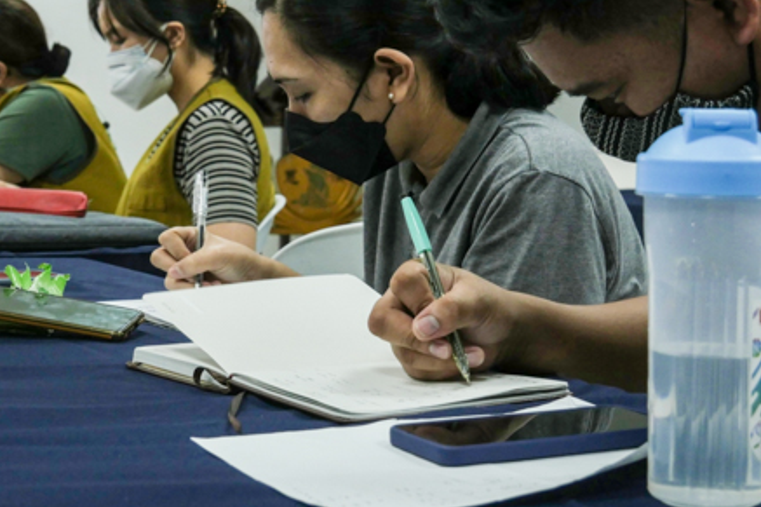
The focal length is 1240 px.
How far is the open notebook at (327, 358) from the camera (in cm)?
105.6
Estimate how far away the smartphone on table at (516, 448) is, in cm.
77.1
